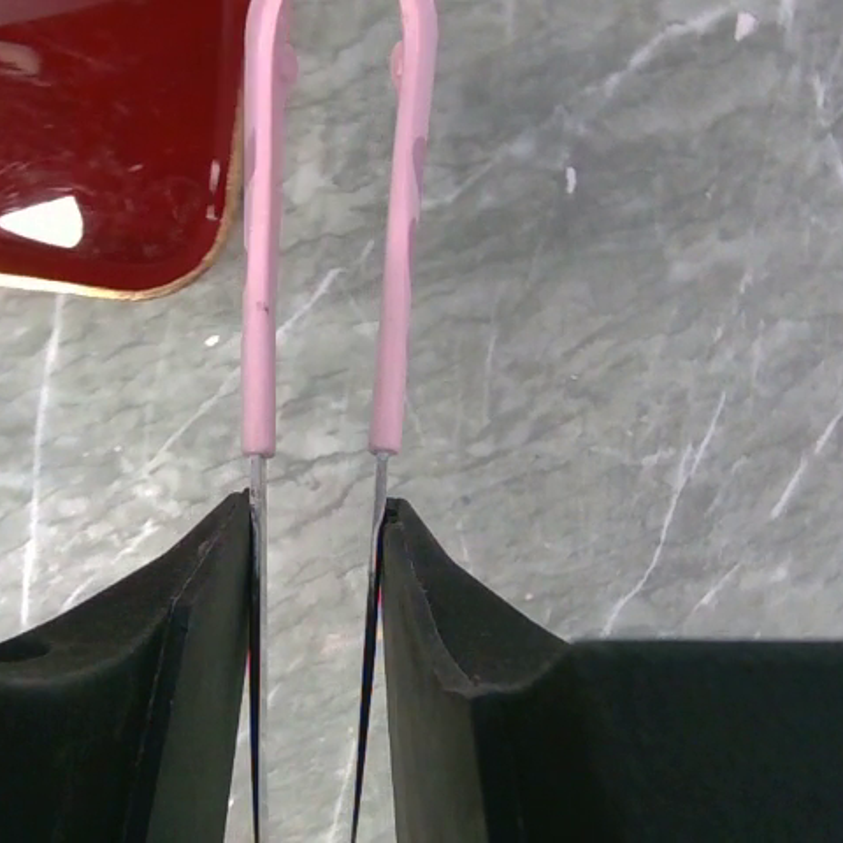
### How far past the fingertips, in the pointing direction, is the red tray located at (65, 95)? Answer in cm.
13 cm.

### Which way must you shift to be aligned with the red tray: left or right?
Left.

